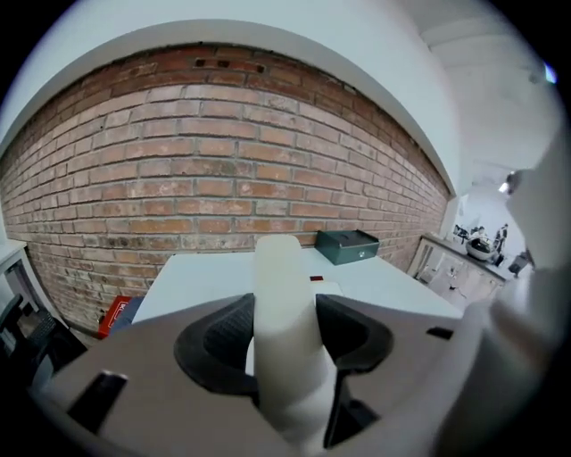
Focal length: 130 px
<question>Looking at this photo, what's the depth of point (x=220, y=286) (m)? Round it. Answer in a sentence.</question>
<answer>The distance from the camera to point (x=220, y=286) is 0.31 metres.</answer>
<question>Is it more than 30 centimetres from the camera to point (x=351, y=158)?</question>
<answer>Yep</answer>
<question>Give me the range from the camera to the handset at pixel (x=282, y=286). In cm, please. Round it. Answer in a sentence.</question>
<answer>From where the picture was taken, the handset at pixel (x=282, y=286) is about 10 centimetres away.</answer>
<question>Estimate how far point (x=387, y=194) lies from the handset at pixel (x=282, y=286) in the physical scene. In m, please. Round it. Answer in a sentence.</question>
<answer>Taking depth into account, the handset at pixel (x=282, y=286) and point (x=387, y=194) are 0.84 metres apart.</answer>
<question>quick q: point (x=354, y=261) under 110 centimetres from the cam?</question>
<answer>Yep</answer>
